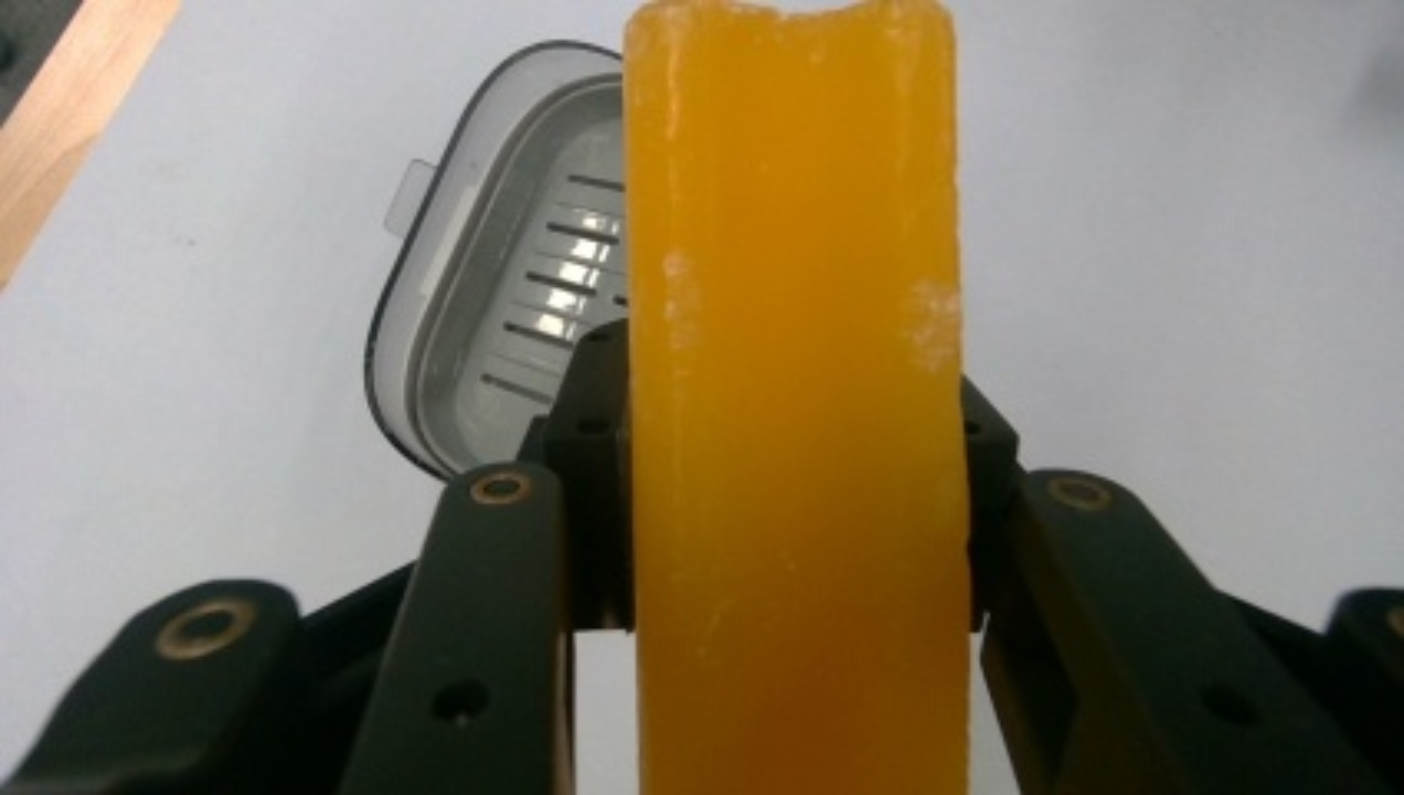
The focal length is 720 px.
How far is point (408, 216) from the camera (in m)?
0.18
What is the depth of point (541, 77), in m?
0.21
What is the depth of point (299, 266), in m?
0.25
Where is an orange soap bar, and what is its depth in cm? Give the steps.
Location: (802, 578)
Edge pixels: (634, 400), (959, 393)
Span in pixels = sqrt((959 - 634)^2 + (400 - 393)^2) = 325 px
Physical span: about 3.4 cm
Distance from the camera = focal length * physical span / span in pixels = 720 * 3.4 / 325 = 7.5 cm
